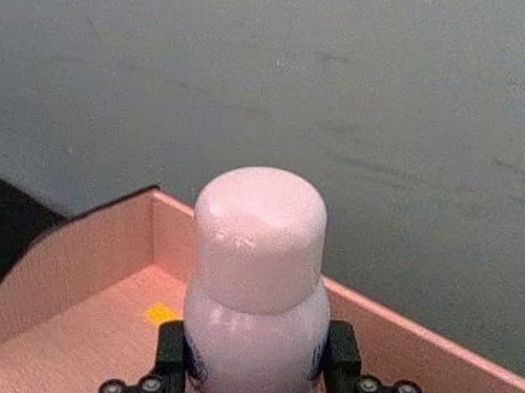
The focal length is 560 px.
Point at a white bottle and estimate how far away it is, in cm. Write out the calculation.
Position in the image: (256, 315)
Endpoints: (184, 317), (329, 312)
Size in the image = √((329 − 184)² + (317 − 312)²) = 145 px
True size ≈ 3.8 cm
Depth = focal length × true size / size in the image = 560 × 3.8 / 145 = 14.7 cm
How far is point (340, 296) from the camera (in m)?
0.265
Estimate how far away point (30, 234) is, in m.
0.552
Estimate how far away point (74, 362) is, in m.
0.291
